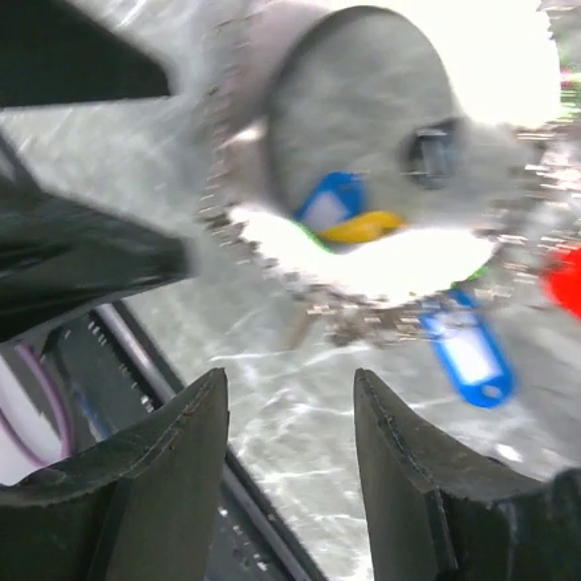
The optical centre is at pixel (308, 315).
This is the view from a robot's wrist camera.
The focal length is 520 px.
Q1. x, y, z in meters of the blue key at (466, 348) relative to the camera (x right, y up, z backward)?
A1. (0.061, -0.013, -0.201)

